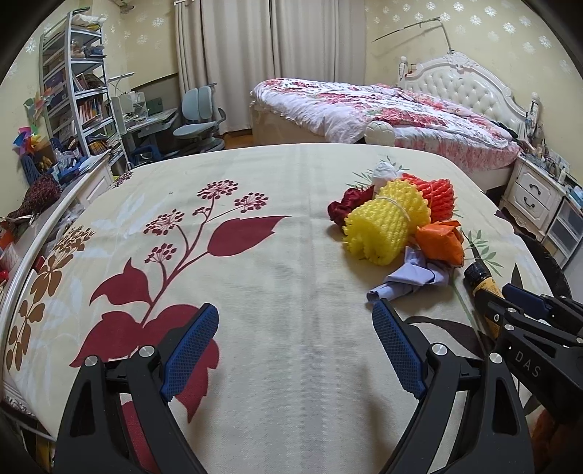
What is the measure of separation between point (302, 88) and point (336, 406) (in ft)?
6.684

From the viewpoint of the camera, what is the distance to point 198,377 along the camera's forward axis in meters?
0.116

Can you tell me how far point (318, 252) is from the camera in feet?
0.632

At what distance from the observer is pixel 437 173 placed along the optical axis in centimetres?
31.7

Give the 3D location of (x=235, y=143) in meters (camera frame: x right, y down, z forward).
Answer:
(-0.664, -1.181, 2.368)

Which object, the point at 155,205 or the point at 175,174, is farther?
the point at 175,174

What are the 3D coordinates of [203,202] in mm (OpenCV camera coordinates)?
(-114, -53, 265)

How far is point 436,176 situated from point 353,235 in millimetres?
259

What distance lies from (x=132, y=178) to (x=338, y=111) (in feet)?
2.129

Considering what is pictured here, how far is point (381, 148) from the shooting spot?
0.389m

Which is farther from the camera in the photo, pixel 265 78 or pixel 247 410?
pixel 265 78

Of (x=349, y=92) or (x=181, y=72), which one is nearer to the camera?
(x=349, y=92)

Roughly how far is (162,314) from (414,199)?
0.226m

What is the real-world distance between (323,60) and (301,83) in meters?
1.175

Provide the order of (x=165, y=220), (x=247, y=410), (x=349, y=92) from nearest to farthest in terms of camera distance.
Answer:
1. (x=247, y=410)
2. (x=165, y=220)
3. (x=349, y=92)

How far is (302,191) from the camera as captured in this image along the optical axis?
10.58 inches

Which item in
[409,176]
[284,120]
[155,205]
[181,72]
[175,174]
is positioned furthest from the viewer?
[181,72]

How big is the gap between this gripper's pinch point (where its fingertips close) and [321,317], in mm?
30

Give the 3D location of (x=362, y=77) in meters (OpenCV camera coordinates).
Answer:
(1.022, -2.455, 2.495)

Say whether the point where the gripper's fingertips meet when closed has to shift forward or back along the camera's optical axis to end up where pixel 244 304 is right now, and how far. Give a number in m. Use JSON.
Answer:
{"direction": "forward", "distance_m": 0.027}

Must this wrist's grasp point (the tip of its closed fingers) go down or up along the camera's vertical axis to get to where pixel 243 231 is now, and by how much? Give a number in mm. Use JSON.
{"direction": "up", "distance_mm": 48}

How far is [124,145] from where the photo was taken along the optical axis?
139.6 cm

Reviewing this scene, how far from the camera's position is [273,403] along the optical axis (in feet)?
0.348

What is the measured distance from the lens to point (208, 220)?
0.235 metres

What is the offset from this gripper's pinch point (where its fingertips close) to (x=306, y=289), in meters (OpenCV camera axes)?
(0.010, -0.001, 0.035)

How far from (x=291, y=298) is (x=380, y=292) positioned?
0.211 ft

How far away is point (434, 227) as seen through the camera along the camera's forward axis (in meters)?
0.150
